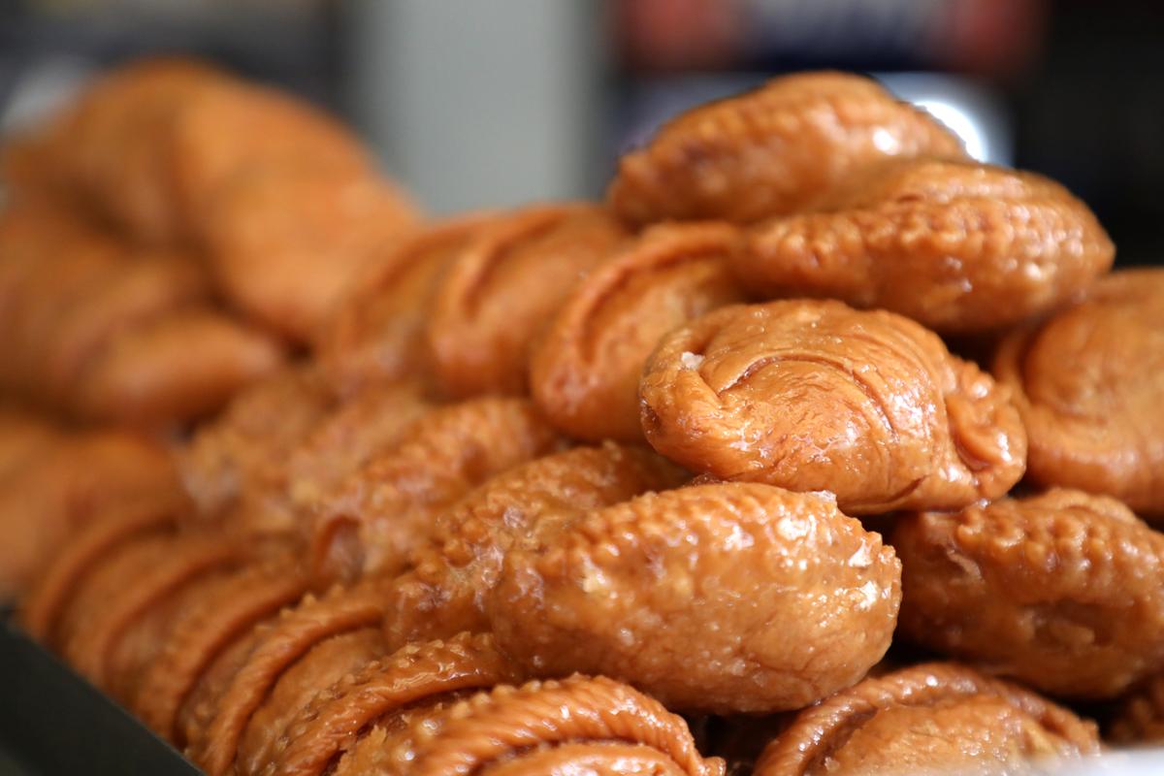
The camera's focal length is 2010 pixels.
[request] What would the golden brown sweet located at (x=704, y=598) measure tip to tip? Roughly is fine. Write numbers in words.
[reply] eight centimetres
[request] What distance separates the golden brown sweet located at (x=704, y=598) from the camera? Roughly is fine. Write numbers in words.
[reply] thirty-nine centimetres
